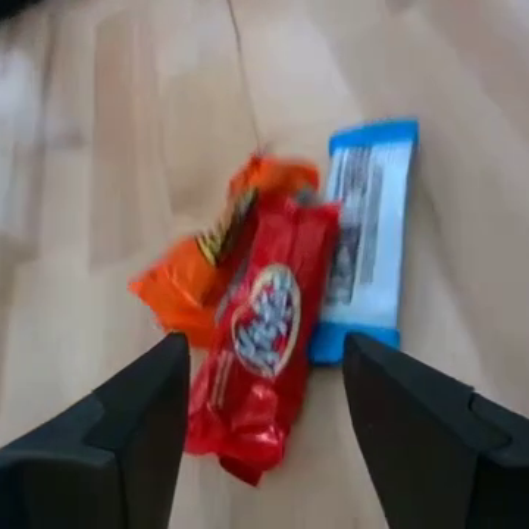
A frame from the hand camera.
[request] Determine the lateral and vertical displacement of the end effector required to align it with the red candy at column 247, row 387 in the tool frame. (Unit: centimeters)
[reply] It's 0.3 centimeters left and 2.6 centimeters down in the gripper's frame.
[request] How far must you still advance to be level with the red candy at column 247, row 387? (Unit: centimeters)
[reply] Still 2.5 centimeters.
